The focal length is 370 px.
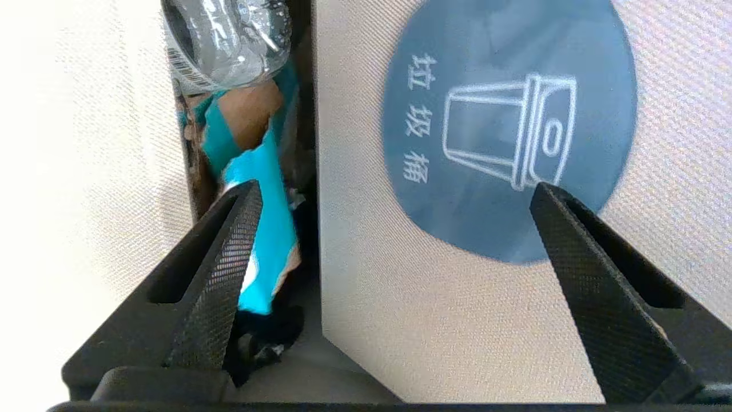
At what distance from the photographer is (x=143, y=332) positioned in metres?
0.063

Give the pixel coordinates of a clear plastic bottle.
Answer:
(228,40)

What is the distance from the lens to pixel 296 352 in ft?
0.941
